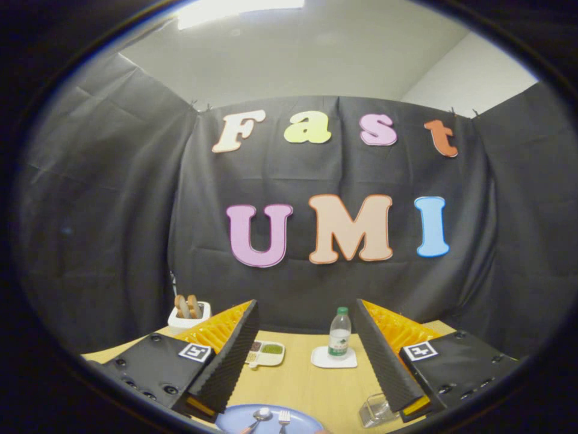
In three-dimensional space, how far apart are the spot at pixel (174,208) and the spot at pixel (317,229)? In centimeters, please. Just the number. 72.3
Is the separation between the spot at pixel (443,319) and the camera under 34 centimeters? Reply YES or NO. NO
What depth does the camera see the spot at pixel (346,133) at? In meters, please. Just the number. 0.823
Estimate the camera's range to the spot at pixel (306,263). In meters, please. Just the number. 0.760
